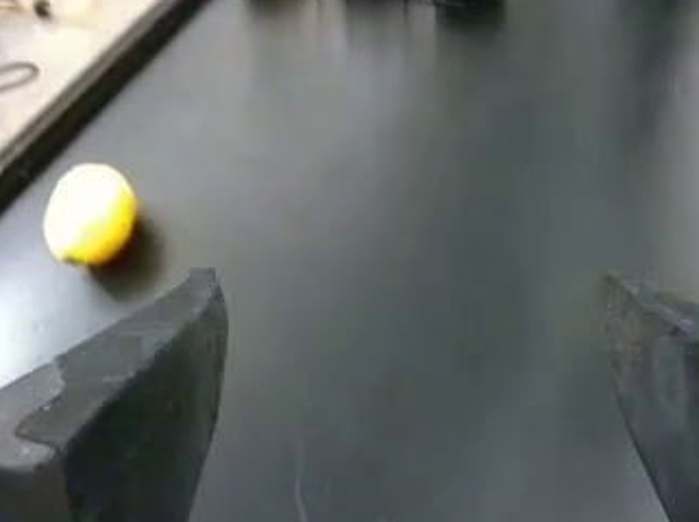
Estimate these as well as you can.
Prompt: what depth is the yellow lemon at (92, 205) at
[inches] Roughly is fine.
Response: 17 inches.

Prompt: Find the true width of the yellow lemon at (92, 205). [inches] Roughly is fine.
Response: 2 inches.

